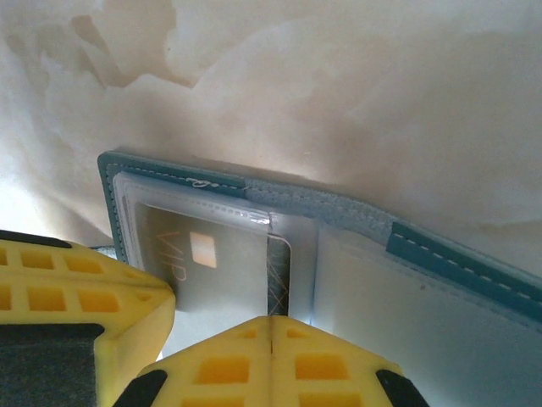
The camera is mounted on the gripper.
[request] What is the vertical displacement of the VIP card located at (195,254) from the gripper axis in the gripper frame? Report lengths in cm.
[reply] I'd say 1.4 centimetres up.
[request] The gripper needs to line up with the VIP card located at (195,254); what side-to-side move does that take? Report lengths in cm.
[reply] It comes to 2.4 centimetres to the left.
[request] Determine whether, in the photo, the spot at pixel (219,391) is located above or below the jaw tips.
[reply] The spot at pixel (219,391) appears below the jaw tips in the photo.
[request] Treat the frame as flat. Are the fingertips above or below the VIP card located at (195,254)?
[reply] In the frame, the fingertips are below the VIP card located at (195,254).
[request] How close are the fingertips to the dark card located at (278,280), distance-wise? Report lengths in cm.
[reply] Something like 1.5 centimetres.
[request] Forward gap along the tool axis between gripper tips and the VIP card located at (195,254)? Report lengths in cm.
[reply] 1.8 centimetres from the fingertips.
